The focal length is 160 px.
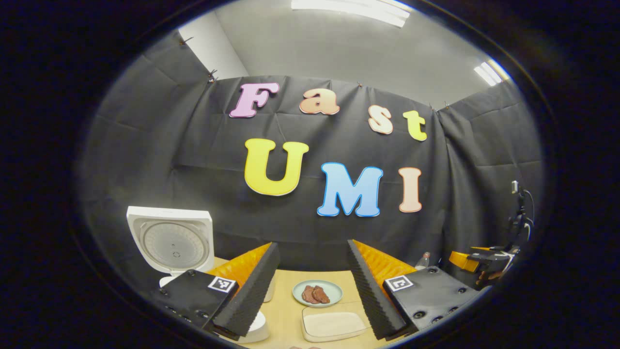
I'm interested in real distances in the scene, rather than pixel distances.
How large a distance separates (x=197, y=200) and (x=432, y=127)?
1797mm

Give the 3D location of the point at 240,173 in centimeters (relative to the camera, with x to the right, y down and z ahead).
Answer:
(-39.8, -2.0, 80.8)

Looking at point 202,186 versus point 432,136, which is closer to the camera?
point 202,186

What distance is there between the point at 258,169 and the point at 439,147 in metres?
1.251

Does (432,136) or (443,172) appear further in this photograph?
(432,136)

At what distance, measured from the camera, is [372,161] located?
85.4cm

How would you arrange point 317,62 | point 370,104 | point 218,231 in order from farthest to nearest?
point 317,62 → point 370,104 → point 218,231

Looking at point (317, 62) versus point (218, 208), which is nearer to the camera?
point (218, 208)

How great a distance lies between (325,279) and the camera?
66.4 centimetres

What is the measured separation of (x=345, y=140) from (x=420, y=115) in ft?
2.478

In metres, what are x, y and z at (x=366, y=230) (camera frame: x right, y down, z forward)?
(0.323, 0.356, 0.799)

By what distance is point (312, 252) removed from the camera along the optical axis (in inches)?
30.94

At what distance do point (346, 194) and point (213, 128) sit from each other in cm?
95.6

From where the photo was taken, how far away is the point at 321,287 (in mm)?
557

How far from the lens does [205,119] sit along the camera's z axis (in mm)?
837

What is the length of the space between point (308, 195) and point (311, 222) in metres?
0.166

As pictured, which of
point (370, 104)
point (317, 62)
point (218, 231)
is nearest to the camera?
point (218, 231)

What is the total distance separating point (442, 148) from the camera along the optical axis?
2.628ft

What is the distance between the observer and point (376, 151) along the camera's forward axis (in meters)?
0.862

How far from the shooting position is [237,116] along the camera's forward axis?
2.844ft

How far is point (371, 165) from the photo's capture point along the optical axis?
0.850m

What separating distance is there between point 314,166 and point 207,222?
2.030 ft

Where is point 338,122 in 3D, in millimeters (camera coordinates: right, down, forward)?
(170, -371, 875)
